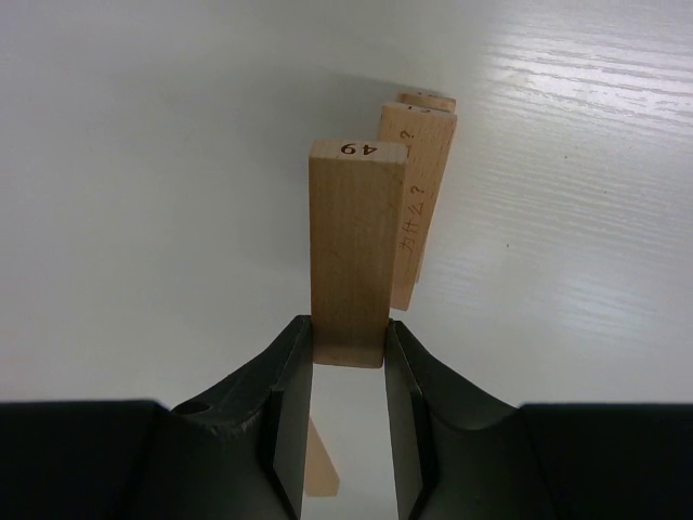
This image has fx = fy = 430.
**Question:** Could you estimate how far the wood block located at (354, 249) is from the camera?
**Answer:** ~118 mm.

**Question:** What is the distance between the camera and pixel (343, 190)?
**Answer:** ~109 mm.

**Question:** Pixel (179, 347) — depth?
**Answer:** ~306 mm.

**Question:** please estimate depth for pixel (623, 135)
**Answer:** ~189 mm.

